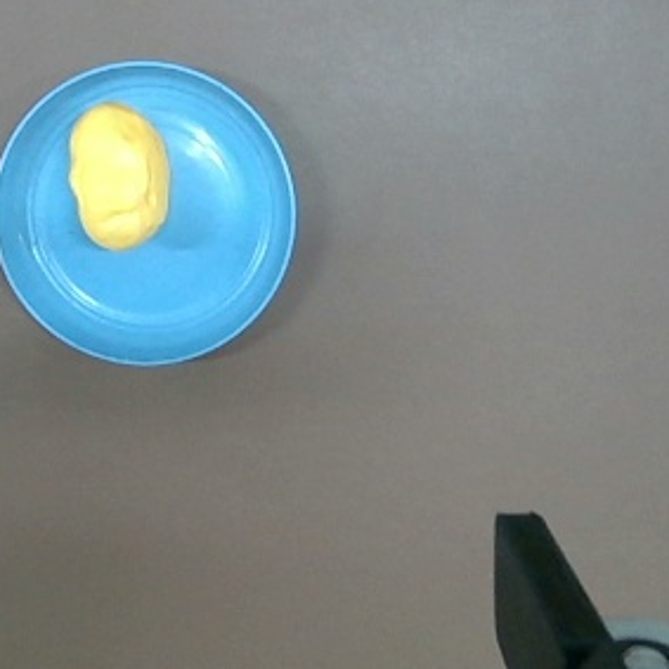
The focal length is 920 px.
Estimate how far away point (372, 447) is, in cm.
62.8
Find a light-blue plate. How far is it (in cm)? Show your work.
Position in the image: (164, 301)
Edge pixels: (144, 62), (144, 365)
Size in the image = 365 - 62 = 303 px
Physical size: about 19.9 cm
Distance = focal length * physical size / size in the image = 920 * 19.9 / 303 = 60.4 cm
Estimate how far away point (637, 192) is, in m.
0.613
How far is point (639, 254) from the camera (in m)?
0.616
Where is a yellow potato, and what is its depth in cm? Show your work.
Position in the image: (121, 171)
Edge pixels: (119, 105), (119, 249)
Size in the image = 249 - 105 = 144 px
Physical size: about 9.0 cm
Distance = focal length * physical size / size in the image = 920 * 9.0 / 144 = 57.5 cm
